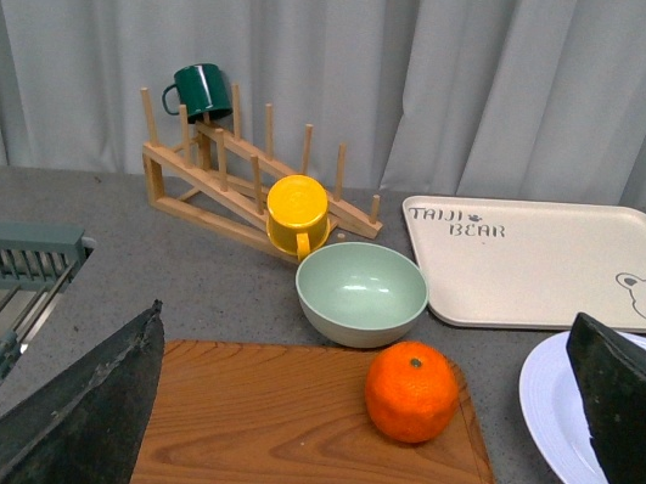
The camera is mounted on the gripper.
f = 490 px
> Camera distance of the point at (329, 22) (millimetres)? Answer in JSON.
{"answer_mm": 649}
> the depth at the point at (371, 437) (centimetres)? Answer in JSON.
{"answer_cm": 40.6}
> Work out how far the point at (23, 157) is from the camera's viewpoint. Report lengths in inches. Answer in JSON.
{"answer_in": 31.6}
